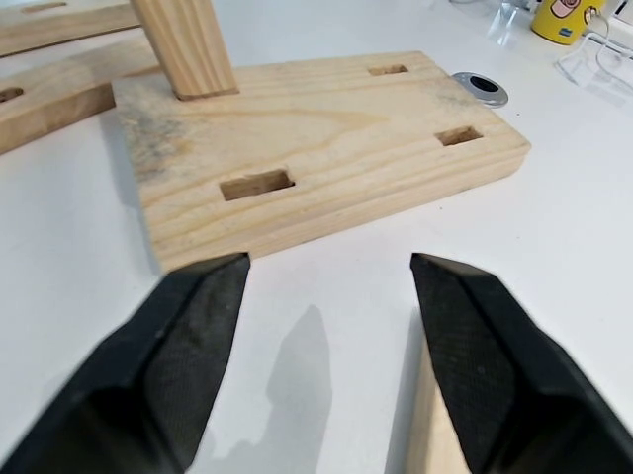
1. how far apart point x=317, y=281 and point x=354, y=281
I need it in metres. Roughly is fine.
Straight line: 0.02 metres.
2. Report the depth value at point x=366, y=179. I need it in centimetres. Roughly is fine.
That's 16 centimetres.
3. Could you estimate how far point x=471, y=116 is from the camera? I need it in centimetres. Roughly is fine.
Looks like 21 centimetres.
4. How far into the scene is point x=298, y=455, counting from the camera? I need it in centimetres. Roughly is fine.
About 11 centimetres.
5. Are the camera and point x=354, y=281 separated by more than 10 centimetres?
yes
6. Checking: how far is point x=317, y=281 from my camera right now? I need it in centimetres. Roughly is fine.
Estimated at 15 centimetres.
